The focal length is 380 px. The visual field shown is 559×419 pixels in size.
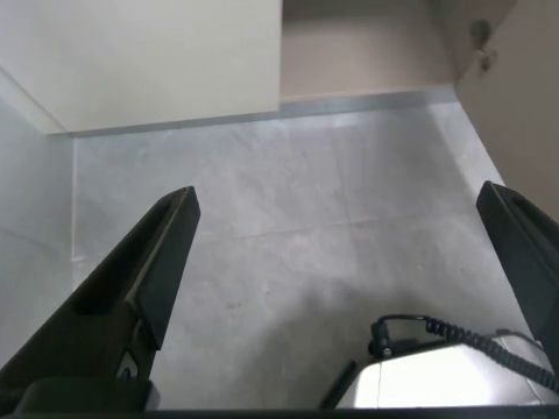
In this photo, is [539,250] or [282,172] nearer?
[539,250]

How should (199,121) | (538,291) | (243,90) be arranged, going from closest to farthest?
(538,291) → (243,90) → (199,121)

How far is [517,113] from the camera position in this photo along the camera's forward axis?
0.622 meters

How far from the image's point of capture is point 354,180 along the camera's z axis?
83.1cm

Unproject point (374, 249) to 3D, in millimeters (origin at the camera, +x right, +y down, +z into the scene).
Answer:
(199, 84, 782)

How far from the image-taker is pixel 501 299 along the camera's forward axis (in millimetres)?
746

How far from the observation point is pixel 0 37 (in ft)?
1.678

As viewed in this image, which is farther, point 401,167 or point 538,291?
point 401,167

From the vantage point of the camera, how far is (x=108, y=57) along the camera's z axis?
569 mm

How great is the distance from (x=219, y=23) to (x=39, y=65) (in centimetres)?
26.6

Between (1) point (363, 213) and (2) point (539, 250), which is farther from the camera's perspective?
(1) point (363, 213)

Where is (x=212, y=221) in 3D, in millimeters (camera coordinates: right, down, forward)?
(-137, 25, 799)

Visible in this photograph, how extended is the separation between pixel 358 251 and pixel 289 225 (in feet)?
0.505

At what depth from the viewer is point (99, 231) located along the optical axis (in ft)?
2.575

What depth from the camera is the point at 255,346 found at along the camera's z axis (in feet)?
2.361

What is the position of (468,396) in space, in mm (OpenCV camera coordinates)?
(248, 245, 472)

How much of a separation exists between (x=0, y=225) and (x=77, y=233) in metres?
0.198

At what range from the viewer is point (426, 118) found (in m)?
0.881

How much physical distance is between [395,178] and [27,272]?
70.8cm

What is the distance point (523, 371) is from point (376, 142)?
54.5 cm

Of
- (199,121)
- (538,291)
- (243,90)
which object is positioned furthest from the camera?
(199,121)

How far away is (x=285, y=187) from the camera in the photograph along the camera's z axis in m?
0.825

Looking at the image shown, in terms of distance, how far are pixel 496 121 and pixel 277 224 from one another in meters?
0.469
